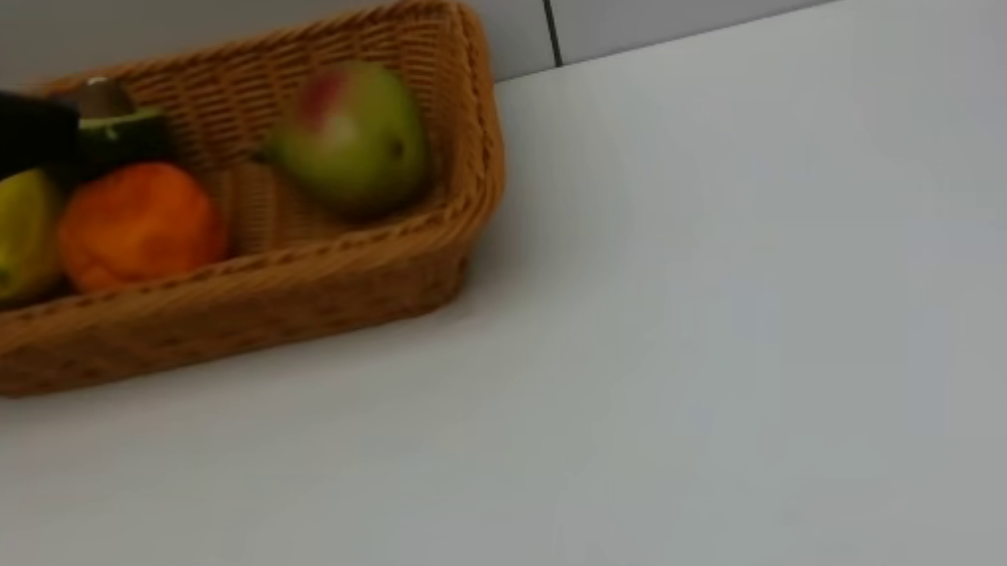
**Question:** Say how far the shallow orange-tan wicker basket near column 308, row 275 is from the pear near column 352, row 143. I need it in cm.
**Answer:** Close to 8.6 centimetres.

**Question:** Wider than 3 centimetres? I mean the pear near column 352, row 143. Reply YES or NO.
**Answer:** YES

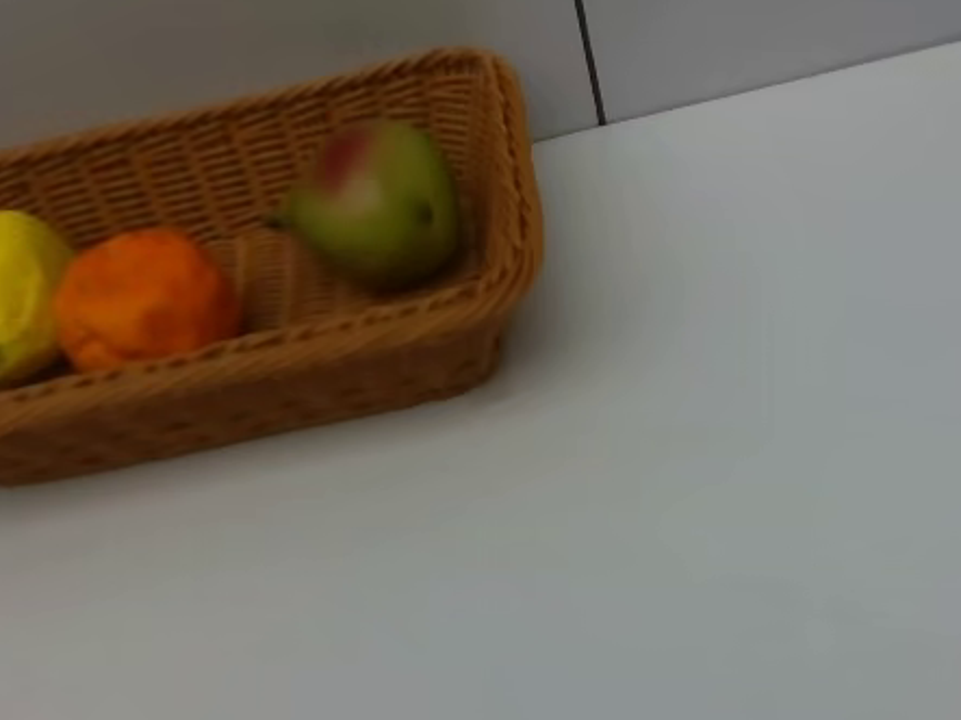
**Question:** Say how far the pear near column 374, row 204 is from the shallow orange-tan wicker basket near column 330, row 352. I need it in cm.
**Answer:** Close to 8.7 centimetres.

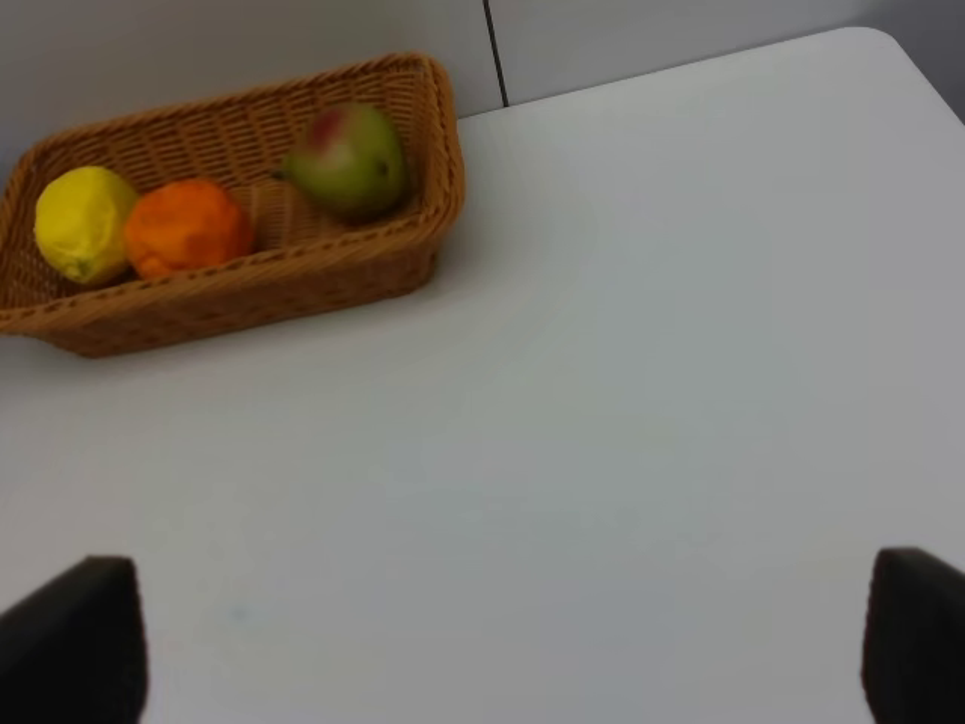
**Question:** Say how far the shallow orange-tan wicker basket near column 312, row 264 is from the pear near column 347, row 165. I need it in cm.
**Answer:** Close to 8.6 centimetres.

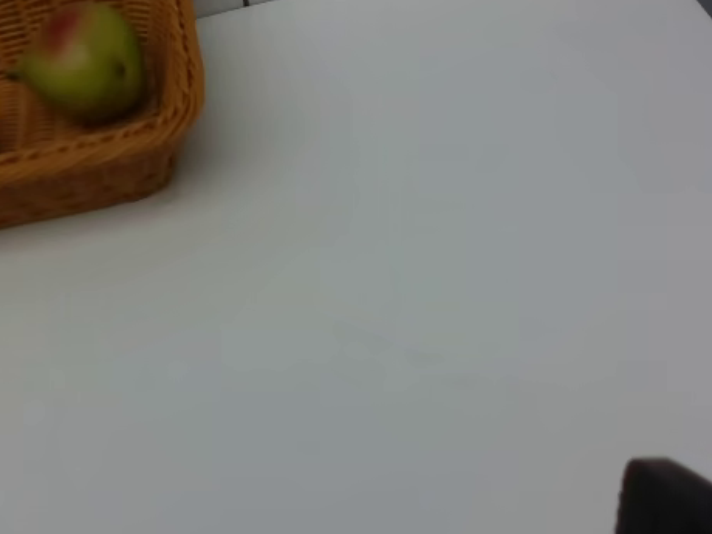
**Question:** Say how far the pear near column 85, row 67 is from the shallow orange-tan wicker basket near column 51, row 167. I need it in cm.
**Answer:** Close to 8.5 centimetres.

